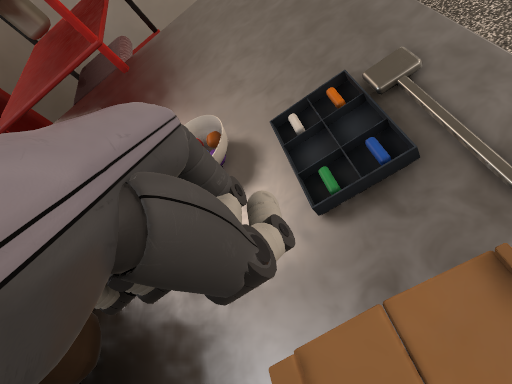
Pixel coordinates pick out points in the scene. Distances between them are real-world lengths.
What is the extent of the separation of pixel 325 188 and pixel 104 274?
452 mm

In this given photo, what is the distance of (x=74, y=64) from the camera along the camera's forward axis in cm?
117.1

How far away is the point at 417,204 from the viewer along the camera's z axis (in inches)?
16.33

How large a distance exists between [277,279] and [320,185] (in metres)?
0.16

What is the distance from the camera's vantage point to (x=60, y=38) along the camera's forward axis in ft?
4.98

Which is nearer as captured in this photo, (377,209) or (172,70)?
(377,209)

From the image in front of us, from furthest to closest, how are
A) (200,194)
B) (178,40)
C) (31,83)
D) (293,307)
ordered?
(31,83), (178,40), (293,307), (200,194)

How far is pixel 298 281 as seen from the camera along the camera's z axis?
1.474 ft

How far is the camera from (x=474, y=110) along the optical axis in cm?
43.6

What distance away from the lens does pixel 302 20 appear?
2.518 feet

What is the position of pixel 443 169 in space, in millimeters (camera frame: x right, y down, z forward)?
(241, -29, 419)

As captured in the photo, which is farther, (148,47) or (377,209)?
(148,47)

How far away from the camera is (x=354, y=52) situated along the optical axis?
0.62m

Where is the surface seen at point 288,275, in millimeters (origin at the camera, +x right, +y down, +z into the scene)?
(46, 118, 462)

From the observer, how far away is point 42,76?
51.71 inches

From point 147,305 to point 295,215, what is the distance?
12.26 inches

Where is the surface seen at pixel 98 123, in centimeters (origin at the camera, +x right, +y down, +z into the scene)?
(-4.0, -1.8, 8.4)

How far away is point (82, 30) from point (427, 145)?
3.805 feet

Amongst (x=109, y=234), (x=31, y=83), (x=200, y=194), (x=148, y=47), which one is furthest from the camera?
(x=31, y=83)

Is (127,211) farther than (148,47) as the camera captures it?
No

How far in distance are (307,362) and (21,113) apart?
1410 mm

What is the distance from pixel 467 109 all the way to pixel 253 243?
1.510 ft

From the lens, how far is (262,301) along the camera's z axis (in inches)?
18.24
